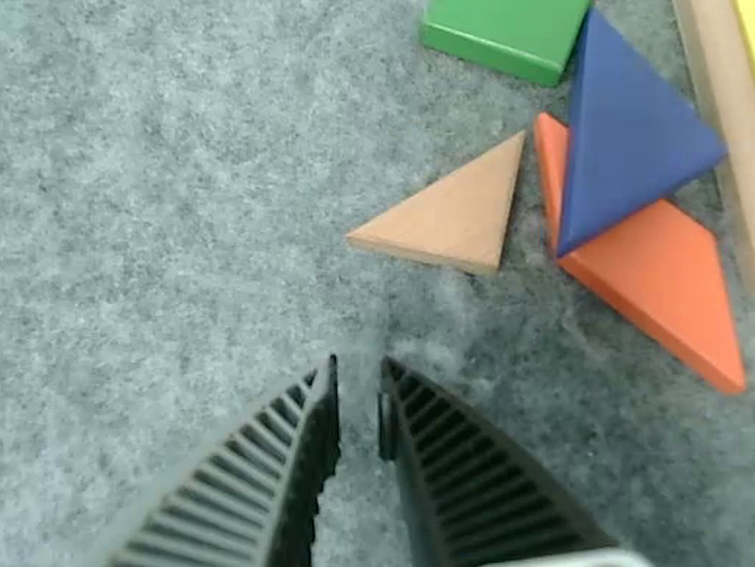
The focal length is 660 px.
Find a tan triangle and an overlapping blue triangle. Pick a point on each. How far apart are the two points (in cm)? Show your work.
Tan triangle: pixel (449, 211), depth ~ 14.8 cm
Overlapping blue triangle: pixel (624, 133), depth ~ 14.4 cm
Difference across the image ~ 4.1 cm
Depth difference = 14.8 - 14.4 = 0.4 cm
Distance = sqrt(difference across the image**2 + depth difference**2) = sqrt(4.1**2 + 0.4**2) = 4.1 cm
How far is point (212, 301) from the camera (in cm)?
15.8
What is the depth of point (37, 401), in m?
0.156
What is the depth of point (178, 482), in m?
0.093
